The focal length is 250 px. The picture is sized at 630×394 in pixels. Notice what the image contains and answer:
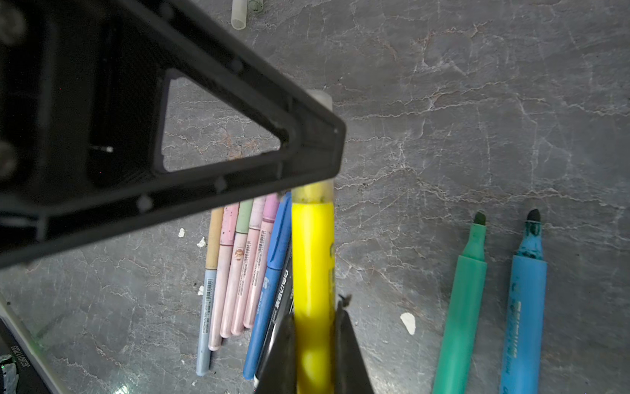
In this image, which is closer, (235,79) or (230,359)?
(235,79)

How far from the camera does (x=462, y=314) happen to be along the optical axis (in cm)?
14.9

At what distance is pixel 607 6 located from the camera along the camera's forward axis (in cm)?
15.1

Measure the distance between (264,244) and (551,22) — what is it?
242mm

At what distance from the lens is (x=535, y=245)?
0.141 m

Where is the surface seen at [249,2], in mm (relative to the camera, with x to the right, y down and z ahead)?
(-69, -192, 261)

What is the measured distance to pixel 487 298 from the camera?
6.14 inches

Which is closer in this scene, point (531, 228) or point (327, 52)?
point (531, 228)

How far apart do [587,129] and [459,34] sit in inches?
3.83

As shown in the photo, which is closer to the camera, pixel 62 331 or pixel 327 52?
pixel 327 52

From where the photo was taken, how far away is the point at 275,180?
2.74 inches

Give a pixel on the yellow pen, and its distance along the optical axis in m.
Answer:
[312, 263], 0.086 m

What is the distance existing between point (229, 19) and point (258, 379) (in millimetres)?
325

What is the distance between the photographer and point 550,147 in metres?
0.153

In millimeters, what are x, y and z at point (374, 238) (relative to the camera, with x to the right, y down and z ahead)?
(43, 27, 186)

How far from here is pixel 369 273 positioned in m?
0.184

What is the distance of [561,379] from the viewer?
0.139 metres

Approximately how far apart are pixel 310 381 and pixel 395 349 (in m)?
0.107
